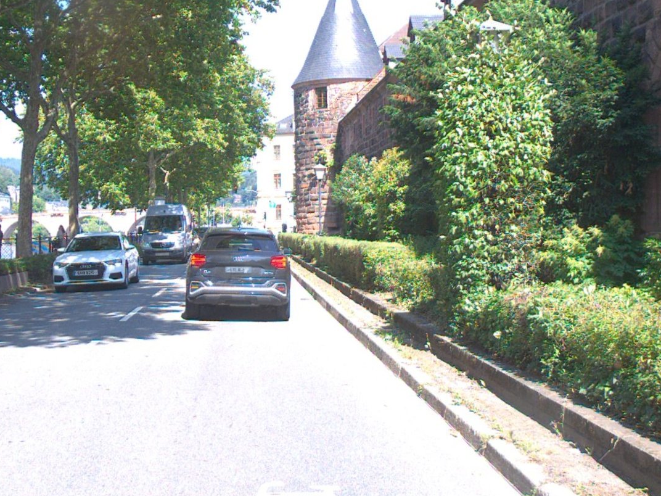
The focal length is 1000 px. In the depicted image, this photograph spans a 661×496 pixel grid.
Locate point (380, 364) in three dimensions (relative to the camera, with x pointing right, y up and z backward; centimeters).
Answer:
(55, -124, -1116)

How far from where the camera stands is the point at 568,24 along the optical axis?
2193 centimetres

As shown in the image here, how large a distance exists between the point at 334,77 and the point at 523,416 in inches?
2650

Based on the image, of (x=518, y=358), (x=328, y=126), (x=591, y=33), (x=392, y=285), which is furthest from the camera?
(x=328, y=126)

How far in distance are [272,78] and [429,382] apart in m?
70.2

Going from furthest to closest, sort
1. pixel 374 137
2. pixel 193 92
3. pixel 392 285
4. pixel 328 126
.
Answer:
pixel 328 126 > pixel 374 137 > pixel 193 92 > pixel 392 285

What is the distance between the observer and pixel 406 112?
25.1 metres

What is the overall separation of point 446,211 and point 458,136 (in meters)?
0.82

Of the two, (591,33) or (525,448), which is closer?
(525,448)

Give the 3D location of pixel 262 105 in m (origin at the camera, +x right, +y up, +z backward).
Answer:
(-5.17, 10.37, -75.83)

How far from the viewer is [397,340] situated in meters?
11.9

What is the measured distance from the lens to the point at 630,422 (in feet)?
19.8

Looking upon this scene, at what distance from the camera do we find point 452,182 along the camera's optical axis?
35.1 ft

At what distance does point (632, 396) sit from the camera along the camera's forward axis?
6272 millimetres

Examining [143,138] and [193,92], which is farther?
[143,138]

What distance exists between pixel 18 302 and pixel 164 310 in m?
5.55

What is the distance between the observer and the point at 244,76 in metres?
75.5

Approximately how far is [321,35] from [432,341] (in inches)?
2603

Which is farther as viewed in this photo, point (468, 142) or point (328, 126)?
point (328, 126)

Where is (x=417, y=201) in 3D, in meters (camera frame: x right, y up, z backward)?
(3.56, 1.83, -41.00)

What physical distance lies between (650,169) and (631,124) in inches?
43.3

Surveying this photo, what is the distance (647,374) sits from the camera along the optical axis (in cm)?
611

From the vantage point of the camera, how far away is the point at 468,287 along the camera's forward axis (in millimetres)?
10741
